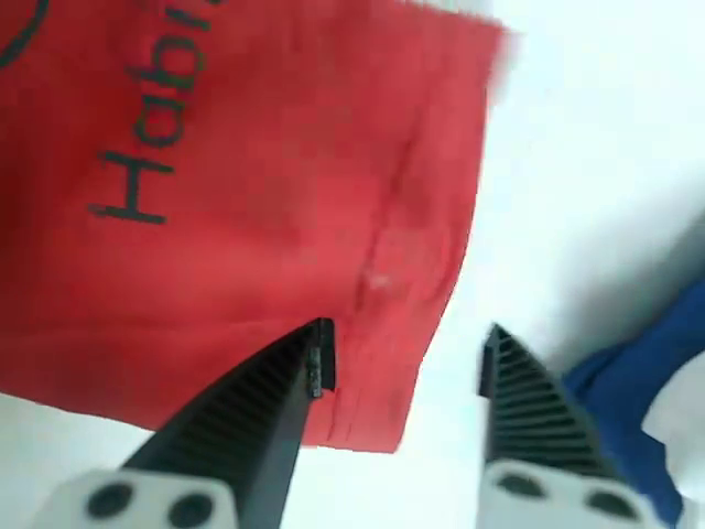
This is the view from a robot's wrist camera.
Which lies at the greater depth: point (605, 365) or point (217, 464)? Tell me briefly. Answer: From the camera's viewpoint, the farther of point (605, 365) and point (217, 464) is point (605, 365).
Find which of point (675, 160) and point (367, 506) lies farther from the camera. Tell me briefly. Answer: Between point (675, 160) and point (367, 506), the more distant from the lens is point (367, 506).
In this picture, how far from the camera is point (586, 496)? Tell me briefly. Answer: Measured from the camera, point (586, 496) is 73 mm away.
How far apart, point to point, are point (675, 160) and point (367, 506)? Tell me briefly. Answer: Point (675, 160) and point (367, 506) sit about 173 mm from each other.
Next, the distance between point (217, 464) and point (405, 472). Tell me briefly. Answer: Taking depth into account, point (217, 464) and point (405, 472) are 134 mm apart.
